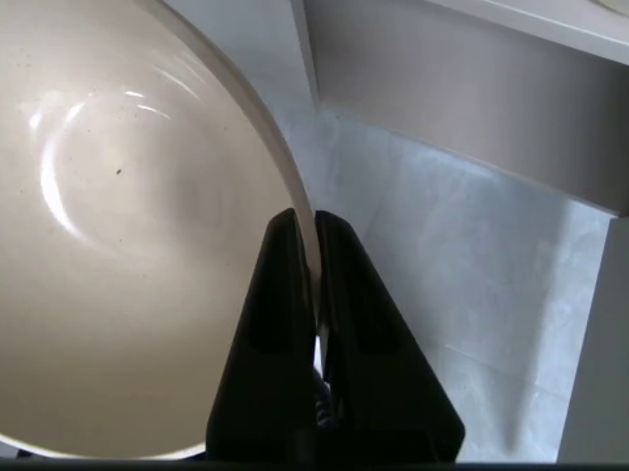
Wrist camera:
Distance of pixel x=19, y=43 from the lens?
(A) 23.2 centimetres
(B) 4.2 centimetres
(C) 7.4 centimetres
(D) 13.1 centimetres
(D) 13.1 centimetres

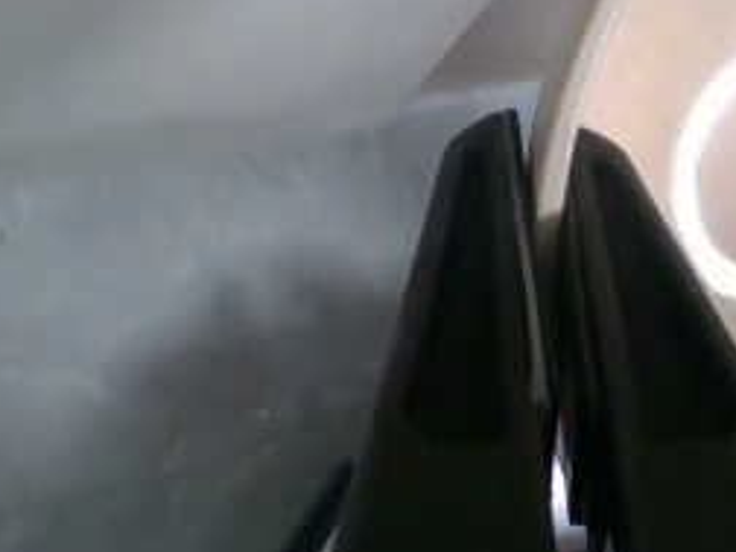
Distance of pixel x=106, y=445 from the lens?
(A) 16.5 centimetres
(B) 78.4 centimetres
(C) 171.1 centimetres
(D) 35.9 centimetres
(B) 78.4 centimetres

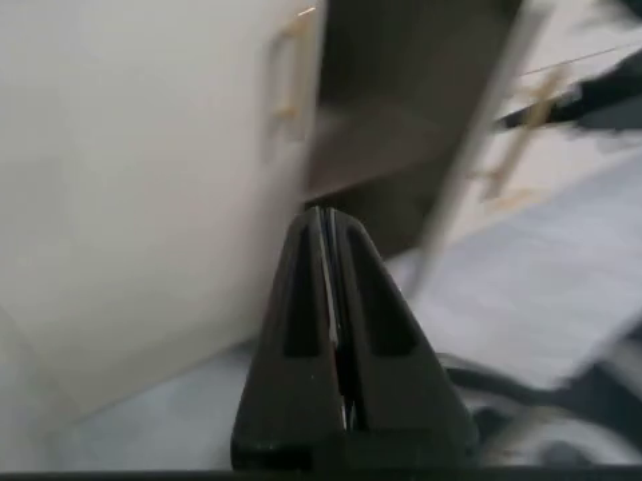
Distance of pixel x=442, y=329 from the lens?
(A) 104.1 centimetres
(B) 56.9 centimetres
(A) 104.1 centimetres

